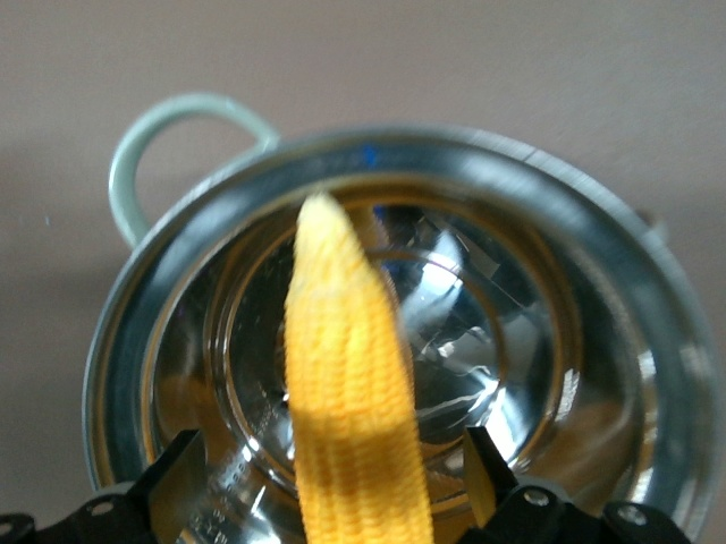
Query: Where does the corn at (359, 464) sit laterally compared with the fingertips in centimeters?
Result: right: 0.8
